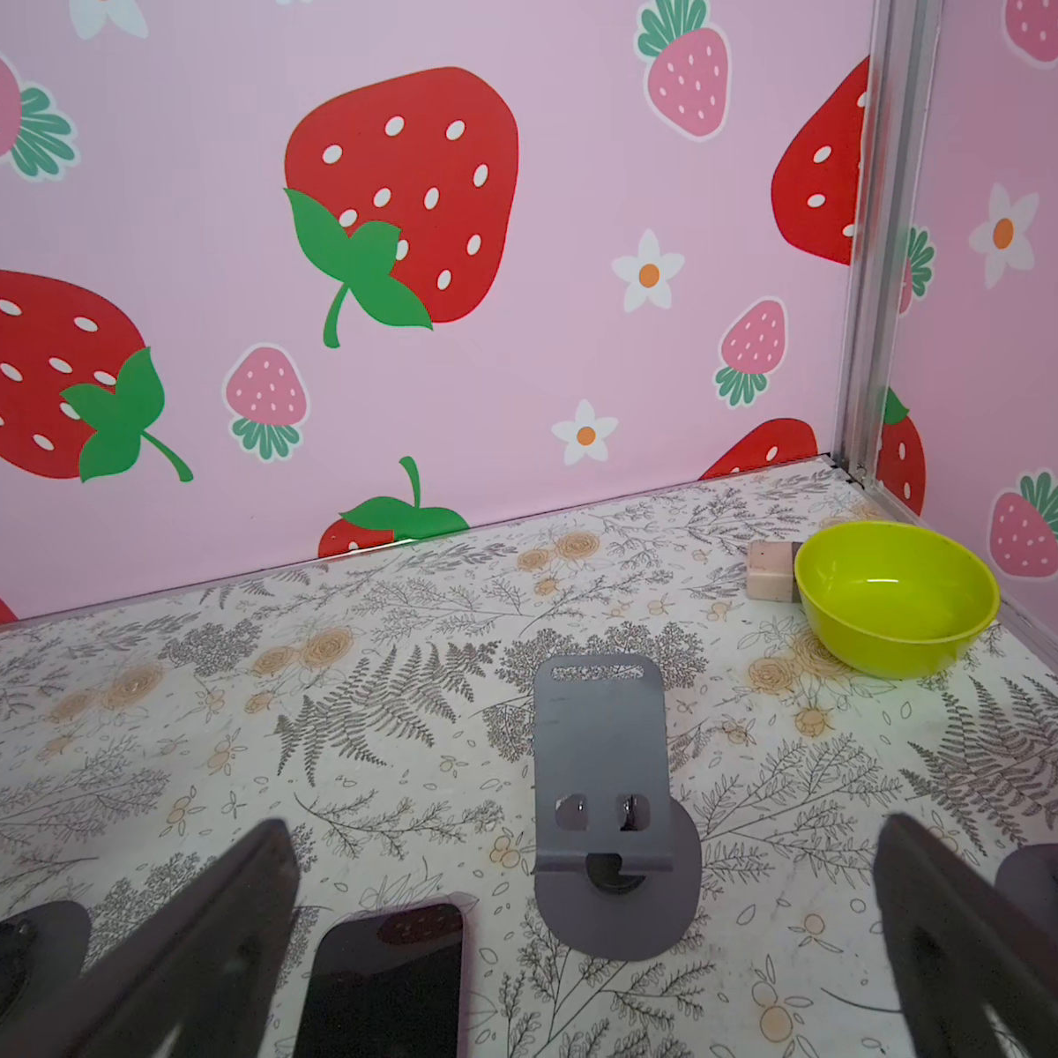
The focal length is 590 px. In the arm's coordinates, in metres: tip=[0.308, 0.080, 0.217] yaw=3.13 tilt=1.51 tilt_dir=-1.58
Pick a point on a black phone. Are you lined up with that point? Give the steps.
Black phone: pixel (380, 1008)
Going straight down, the gripper lands: below the image
Gap right in the image ≈ -0.114 m
Gap up in the image ≈ 0.067 m
Image right, in the arm's axes = (cos(yaw), sin(yaw)) = (cos(3.13), sin(3.13)) = (-1.000, 0.012)
Image up, in the arm's axes = (-sin(yaw), cos(yaw)) = (-0.012, -1.000)
Move = gap right × image right + gap up × image up = -0.114 × (-1.000, 0.012) + 0.067 × (-0.012, -1.000) = (0.113, -0.068) m
New position = tip + move = (0.308, 0.080) + (0.113, -0.068) = (0.421, 0.012) m
Distance to move = √(0.113² + (-0.068)²) = 0.132 m
Lined up (within 0.02 m)? 0.132 ≥ 0.02, so no
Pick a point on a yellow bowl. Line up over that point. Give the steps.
Yellow bowl: pixel (897, 592)
Going straight down, the gripper lands: below the image
Gap right in the image ≈ 0.198 m
Gap up in the image ≈ 0.267 m
Image right, in the arm's axes = (cos(yaw), sin(yaw)) = (cos(3.13), sin(3.13)) = (-1.000, 0.012)
Image up, in the arm's axes = (-sin(yaw), cos(yaw)) = (-0.012, -1.000)
Move = gap right × image right + gap up × image up = 0.198 × (-1.000, 0.012) + 0.267 × (-0.012, -1.000) = (-0.201, -0.265) m
New position = tip + move = (0.308, 0.080) + (-0.201, -0.265) = (0.107, -0.185) m
Distance to move = √((-0.201)² + (-0.265)²) = 0.333 m
Lined up to begin with (within 0.02 m)? 0.333 ≥ 0.02, so no
